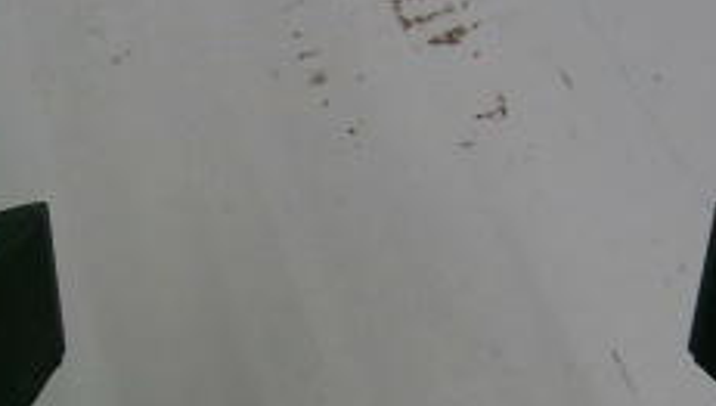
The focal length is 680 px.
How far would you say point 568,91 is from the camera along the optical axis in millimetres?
259

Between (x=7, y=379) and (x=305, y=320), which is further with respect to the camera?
(x=305, y=320)

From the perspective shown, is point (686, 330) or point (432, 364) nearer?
point (432, 364)

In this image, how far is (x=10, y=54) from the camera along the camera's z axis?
0.707ft

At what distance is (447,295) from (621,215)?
0.07m

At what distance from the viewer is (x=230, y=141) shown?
222 mm

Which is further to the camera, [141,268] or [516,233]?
[516,233]

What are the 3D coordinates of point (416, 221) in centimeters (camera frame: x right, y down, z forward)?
(1.9, 0.6, 22.7)

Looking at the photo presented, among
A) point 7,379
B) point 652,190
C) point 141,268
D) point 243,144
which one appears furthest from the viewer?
point 652,190

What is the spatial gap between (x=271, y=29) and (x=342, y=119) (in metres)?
0.04

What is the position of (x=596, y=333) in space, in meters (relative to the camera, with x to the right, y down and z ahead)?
(0.078, 0.043, 0.228)

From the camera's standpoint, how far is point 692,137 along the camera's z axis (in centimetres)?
26.4

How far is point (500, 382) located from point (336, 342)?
53 mm

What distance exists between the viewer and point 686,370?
0.755 feet

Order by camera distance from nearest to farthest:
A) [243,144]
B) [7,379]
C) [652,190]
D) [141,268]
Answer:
[7,379] < [141,268] < [243,144] < [652,190]

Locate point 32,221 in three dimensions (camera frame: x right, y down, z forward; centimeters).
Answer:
(-4.1, 0.2, 8.3)

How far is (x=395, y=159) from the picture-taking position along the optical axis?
0.764ft

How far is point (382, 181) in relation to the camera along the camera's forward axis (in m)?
0.23

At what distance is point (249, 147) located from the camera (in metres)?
0.22

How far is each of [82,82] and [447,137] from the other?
0.415 feet

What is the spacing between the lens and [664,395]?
22.5 cm

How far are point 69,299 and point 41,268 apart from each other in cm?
12.0

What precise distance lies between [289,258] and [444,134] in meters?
0.07
